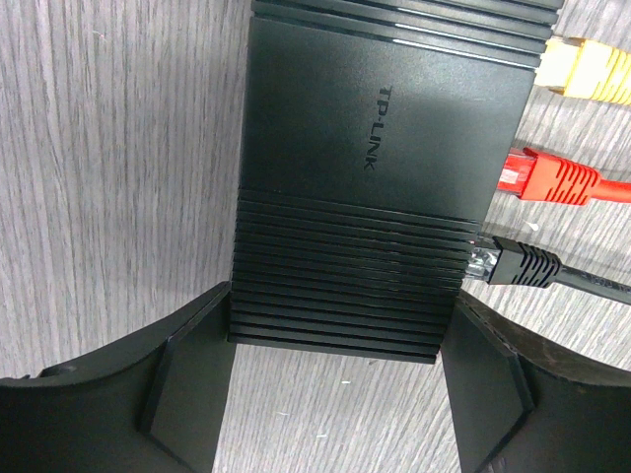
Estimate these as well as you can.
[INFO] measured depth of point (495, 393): 9 cm.
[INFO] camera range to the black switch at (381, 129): 10 cm.
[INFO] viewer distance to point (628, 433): 5 cm.
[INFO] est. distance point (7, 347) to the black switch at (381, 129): 16 cm.
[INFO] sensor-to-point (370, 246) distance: 11 cm.
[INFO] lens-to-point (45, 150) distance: 13 cm.
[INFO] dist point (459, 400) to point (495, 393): 3 cm.
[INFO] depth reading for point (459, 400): 11 cm.
